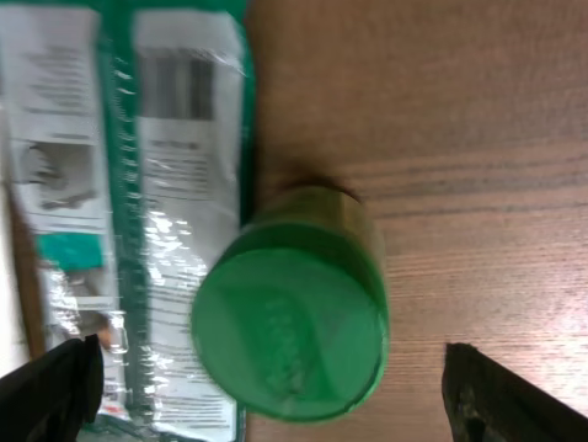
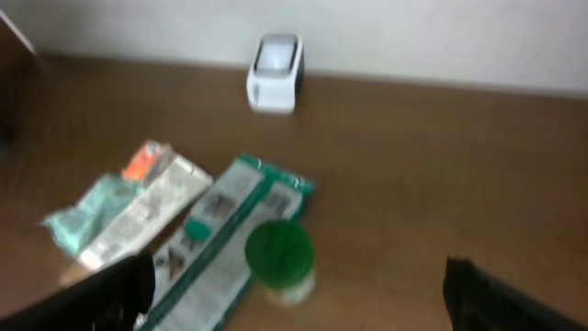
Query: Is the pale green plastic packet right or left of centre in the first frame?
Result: left
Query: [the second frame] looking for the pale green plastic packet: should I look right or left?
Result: left
